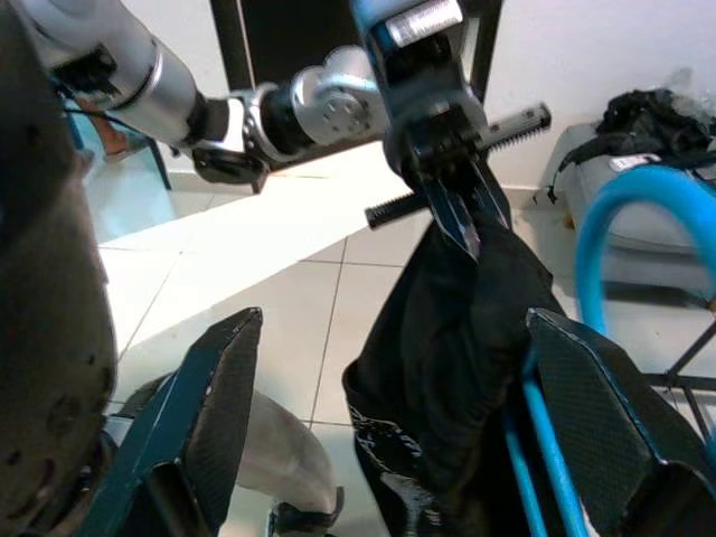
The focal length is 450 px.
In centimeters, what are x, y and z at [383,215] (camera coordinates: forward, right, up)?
(27.1, 1.5, 2.8)

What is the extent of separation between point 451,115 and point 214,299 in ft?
3.293

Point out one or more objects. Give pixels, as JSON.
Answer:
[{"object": "garment", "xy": [460, 323]}]

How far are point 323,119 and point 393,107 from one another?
0.402ft

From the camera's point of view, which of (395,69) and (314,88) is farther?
(314,88)

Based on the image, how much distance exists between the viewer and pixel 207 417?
0.075 meters

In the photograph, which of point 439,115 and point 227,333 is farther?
point 439,115

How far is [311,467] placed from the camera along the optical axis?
1.848 feet

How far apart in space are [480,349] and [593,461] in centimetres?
9.7

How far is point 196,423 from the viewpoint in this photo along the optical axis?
0.071 m

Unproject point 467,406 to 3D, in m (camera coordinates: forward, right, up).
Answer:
(0.189, 0.046, -0.061)

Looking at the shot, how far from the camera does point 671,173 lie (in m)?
0.096

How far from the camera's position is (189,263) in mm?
1210

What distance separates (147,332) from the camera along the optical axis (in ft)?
3.478

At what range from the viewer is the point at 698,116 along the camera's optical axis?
960 millimetres

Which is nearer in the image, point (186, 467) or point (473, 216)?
point (186, 467)

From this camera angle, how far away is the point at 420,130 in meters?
0.225

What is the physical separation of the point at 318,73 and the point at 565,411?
1.031 feet
